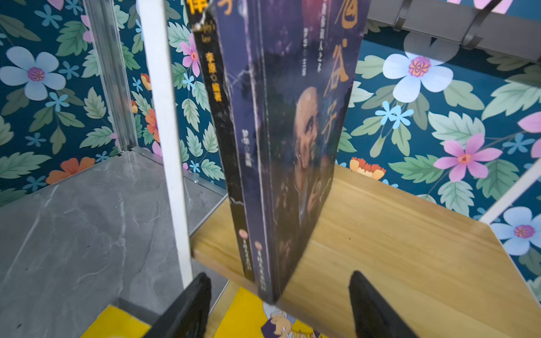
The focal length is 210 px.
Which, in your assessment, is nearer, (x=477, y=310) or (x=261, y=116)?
(x=261, y=116)

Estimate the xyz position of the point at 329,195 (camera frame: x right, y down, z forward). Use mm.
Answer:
(68, 29, 237)

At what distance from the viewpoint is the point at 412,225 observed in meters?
0.224

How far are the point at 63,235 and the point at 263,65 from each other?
0.466 m

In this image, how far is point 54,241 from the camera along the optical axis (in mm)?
351

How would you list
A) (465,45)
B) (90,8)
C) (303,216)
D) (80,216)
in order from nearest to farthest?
(303,216), (465,45), (80,216), (90,8)

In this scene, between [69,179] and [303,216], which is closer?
[303,216]

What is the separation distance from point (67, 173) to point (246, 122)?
0.645 m

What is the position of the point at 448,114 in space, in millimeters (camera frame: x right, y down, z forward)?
(259, -75, 290)

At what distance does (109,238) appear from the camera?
37.1cm

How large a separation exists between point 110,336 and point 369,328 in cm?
32.6

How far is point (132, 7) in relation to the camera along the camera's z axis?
0.422 m

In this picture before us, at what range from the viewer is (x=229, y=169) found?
10.6 centimetres

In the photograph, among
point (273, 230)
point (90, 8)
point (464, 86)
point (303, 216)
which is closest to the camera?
point (273, 230)

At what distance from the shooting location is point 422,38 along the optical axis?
0.265m

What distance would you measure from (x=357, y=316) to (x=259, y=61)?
102 millimetres

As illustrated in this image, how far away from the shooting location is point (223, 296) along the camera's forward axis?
0.297m

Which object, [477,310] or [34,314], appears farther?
[34,314]

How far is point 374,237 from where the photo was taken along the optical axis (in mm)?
200

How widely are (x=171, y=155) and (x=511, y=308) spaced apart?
0.930ft

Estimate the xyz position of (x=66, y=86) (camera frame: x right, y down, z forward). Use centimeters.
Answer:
(-43.3, -16.4, 45.2)

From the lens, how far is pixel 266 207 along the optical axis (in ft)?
0.337

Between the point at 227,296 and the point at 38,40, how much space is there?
1.775ft
